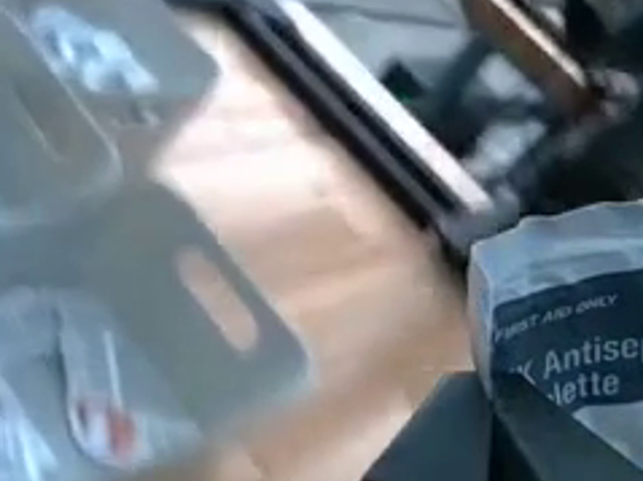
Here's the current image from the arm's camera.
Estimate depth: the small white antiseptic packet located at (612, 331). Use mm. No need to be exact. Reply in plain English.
The camera is 109 mm from the small white antiseptic packet located at (612, 331).

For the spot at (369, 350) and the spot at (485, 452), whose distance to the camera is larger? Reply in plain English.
Farther: the spot at (369, 350)

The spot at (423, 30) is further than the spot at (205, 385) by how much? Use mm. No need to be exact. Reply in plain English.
My estimate is 3692 mm.

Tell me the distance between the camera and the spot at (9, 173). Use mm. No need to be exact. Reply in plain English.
Around 480 mm.

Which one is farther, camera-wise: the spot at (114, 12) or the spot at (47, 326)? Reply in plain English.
the spot at (114, 12)

